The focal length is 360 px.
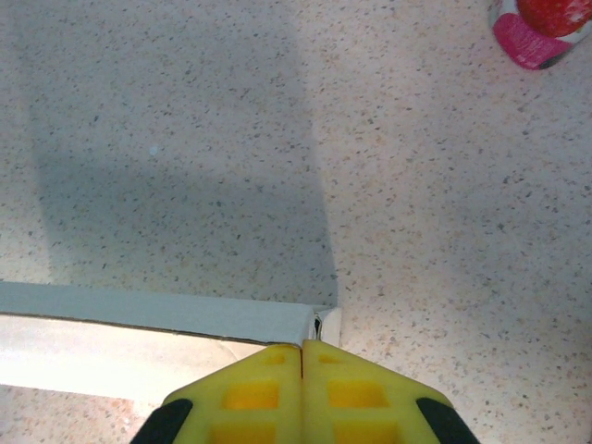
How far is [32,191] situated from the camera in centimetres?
29.1

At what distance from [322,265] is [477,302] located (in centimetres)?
9.9

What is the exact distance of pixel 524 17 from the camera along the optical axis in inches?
8.65

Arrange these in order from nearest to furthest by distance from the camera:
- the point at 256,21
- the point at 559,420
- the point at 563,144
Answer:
the point at 559,420 < the point at 563,144 < the point at 256,21

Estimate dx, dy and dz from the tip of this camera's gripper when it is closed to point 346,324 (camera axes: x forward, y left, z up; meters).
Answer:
(0.137, -0.030, -0.028)

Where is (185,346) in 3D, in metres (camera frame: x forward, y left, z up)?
(0.104, 0.032, -0.035)

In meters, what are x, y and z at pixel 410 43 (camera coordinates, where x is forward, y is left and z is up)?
(0.269, -0.084, 0.136)

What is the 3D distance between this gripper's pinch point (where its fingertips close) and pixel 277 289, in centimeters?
15.0

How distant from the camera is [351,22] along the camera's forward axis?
28.1 centimetres

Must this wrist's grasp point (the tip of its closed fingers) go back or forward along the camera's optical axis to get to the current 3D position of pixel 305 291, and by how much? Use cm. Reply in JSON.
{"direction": "forward", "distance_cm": 14.6}

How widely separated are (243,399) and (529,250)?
21.7 cm

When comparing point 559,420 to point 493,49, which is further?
point 493,49

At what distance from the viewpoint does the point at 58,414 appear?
24.4 centimetres

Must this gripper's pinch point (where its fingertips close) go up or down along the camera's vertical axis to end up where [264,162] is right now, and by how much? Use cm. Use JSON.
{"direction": "up", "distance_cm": 8.1}

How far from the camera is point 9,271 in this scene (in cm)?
27.7

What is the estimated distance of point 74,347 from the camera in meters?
0.116

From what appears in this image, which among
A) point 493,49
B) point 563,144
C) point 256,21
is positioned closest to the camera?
point 563,144

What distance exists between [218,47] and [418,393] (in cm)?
30.3

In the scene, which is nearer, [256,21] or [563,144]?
[563,144]

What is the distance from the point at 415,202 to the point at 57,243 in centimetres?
26.7

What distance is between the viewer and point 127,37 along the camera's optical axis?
12.31 inches

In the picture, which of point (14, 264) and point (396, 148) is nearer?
point (396, 148)

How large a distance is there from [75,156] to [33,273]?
0.316 feet

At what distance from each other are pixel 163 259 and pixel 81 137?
0.131 meters

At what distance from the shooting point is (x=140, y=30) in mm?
312

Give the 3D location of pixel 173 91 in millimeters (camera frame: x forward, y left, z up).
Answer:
(292, 100, 109)

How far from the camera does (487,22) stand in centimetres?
26.3
